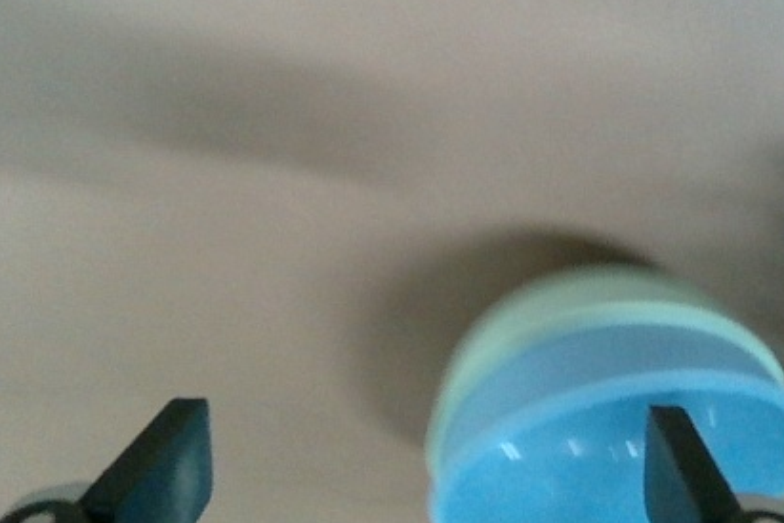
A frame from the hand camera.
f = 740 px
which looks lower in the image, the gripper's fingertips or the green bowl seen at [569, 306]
The gripper's fingertips
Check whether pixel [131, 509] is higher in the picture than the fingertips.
No
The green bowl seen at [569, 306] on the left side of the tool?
No
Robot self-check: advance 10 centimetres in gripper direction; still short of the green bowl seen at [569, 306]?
No
